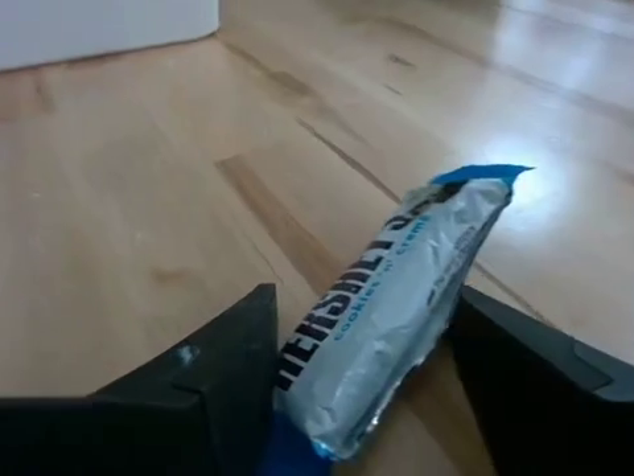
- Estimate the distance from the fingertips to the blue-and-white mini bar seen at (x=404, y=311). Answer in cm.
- 2.6 centimetres
